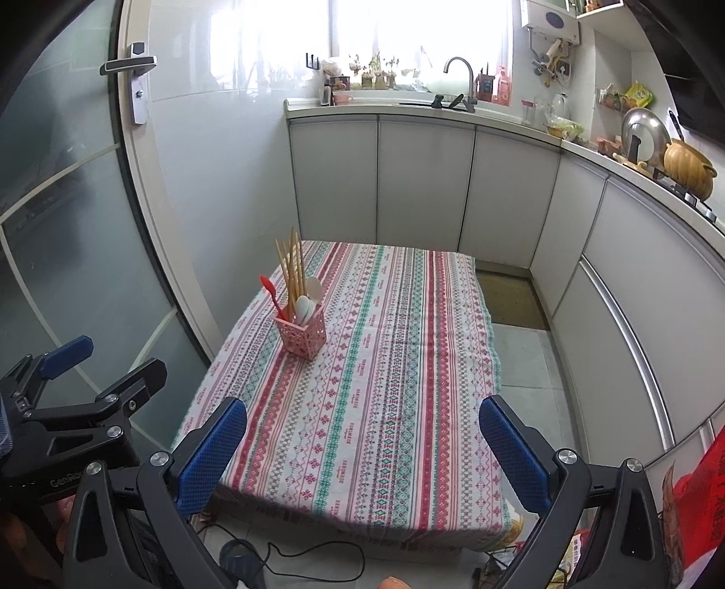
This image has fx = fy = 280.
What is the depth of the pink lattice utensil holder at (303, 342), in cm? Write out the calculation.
True span ≈ 9.3 cm
Edges: (282, 341), (325, 329)
Span in the image = √((325 - 282)² + (341 - 329)²) = 45 px
Distance from the camera = focal length × true span / span in the image = 280 × 9.3 / 45 = 57.9 cm
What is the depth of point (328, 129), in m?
1.003
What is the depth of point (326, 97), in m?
1.150
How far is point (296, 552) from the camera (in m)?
0.517
